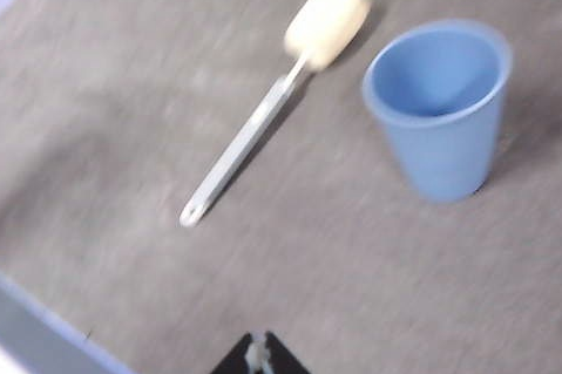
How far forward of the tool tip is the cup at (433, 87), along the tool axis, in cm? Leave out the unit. 26.9
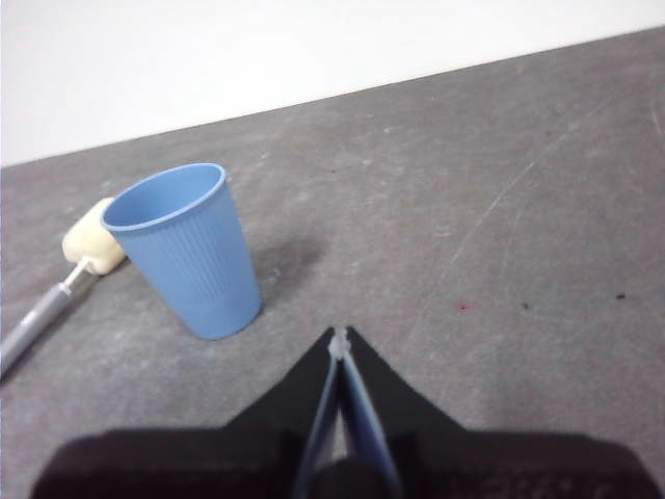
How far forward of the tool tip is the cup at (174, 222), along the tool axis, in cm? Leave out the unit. 14.5
